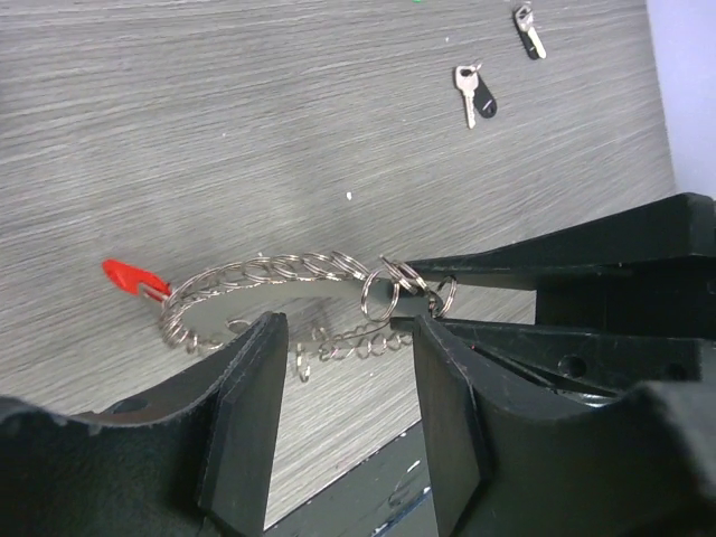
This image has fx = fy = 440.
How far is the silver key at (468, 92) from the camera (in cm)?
38.2
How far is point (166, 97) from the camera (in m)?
0.254
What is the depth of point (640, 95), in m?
0.544
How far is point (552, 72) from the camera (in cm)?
44.8
